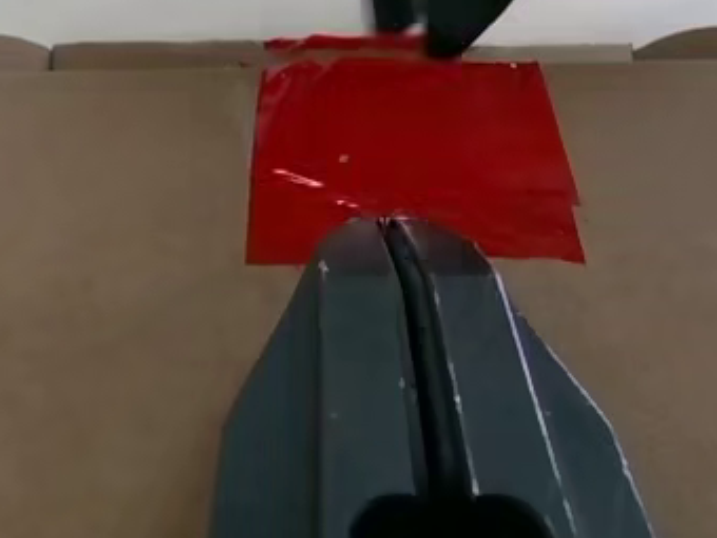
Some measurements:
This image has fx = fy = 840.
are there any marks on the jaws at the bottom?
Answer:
yes, they have pale, worn-looking lines along some edges and a few small light specks.
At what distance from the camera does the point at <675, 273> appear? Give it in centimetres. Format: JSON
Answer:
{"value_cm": 11.0}
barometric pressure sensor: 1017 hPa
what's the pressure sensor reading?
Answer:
1017 hPa
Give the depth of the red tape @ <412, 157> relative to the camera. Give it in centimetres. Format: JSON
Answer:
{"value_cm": 11.9}
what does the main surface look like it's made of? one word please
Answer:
cardboard
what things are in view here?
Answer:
there's a dark grey gripper, a shiny red patch of tape on brown cardboard, and a blurry black object at the top.
